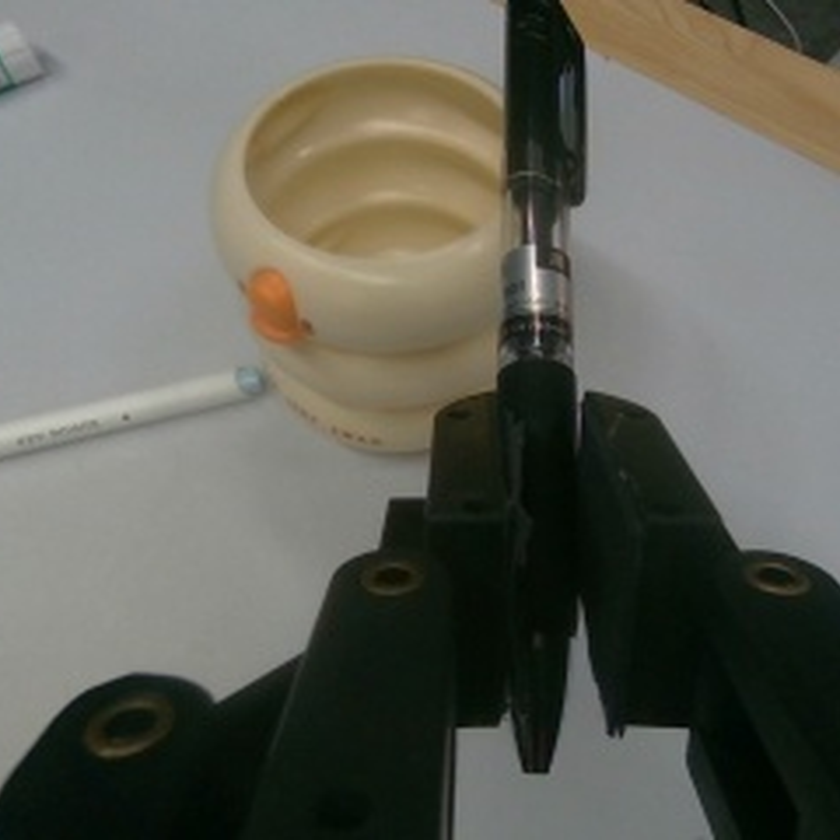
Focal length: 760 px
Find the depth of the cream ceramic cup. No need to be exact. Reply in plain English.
282 mm or so.
